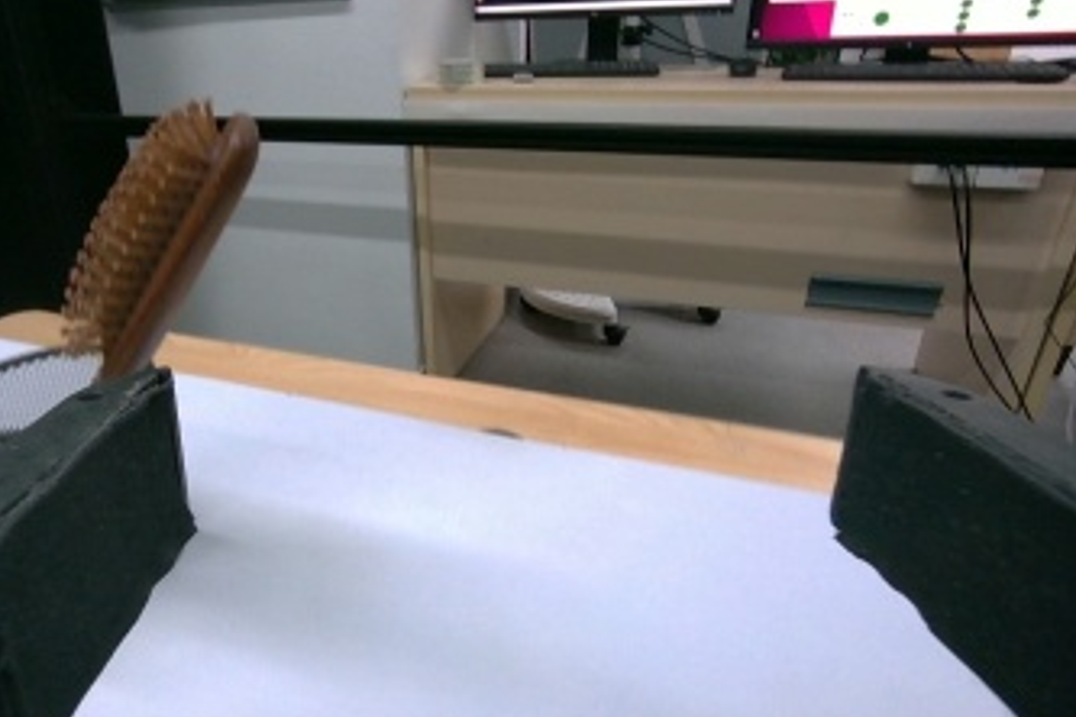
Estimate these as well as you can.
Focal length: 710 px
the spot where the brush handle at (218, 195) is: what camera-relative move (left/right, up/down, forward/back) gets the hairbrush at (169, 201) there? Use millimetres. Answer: right: 19 mm; up: 2 mm; back: 1 mm
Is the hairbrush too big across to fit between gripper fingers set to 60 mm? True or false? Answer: false
